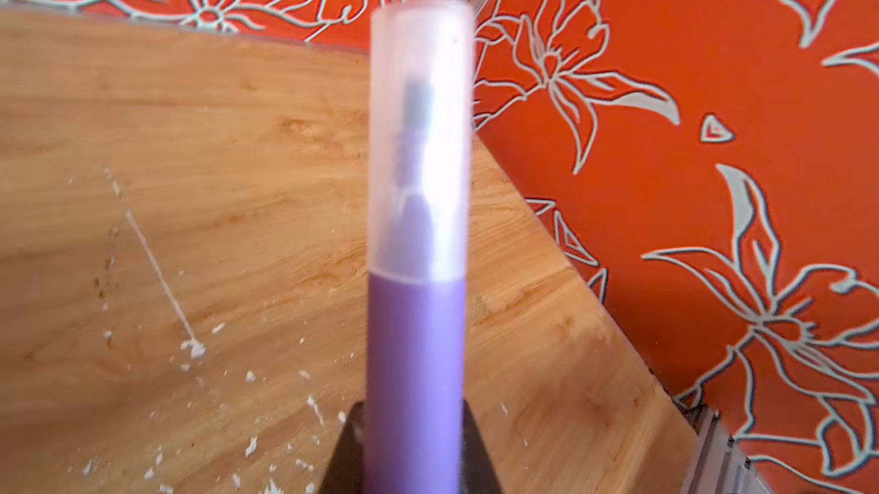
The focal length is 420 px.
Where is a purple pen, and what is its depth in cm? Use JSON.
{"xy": [420, 57], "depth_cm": 5.9}
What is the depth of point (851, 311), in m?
0.51
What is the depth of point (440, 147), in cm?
6.0
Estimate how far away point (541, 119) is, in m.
0.76
